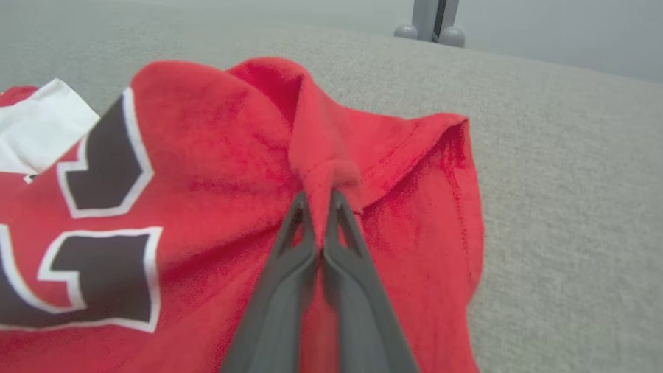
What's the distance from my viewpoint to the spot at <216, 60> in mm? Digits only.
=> 270
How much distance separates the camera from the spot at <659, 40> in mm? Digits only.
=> 456
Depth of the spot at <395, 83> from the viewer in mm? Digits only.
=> 243
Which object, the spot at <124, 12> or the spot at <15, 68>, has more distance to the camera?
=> spot at <124, 12>
